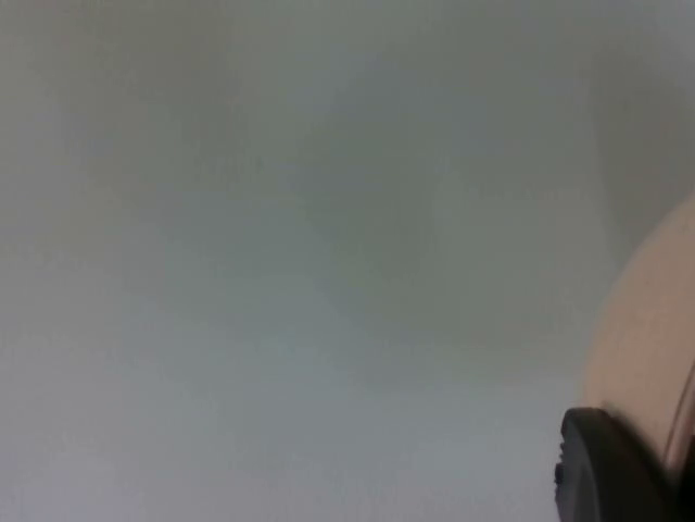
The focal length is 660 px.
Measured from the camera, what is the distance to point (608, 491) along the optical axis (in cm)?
8.9

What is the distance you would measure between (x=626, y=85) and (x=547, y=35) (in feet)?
0.11

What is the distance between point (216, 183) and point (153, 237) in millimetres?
30

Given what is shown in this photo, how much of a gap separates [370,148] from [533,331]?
93 mm

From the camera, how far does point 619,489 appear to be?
0.291 ft

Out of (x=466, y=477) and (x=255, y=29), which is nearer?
(x=255, y=29)

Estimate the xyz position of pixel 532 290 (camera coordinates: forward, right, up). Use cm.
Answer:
(25.3, 6.8, -0.7)

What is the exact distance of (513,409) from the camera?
0.851ft

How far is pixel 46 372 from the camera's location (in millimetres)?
248

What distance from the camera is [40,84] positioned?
233mm

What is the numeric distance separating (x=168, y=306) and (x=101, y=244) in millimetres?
33

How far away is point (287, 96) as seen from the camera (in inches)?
9.38

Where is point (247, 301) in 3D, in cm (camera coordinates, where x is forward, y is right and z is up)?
(24.8, -3.9, -1.1)

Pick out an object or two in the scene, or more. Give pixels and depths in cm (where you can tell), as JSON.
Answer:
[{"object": "bowl", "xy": [652, 327]}, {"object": "desk", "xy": [273, 273], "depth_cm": 24.7}]

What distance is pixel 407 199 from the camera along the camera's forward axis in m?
0.25

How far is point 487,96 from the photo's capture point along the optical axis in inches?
9.51
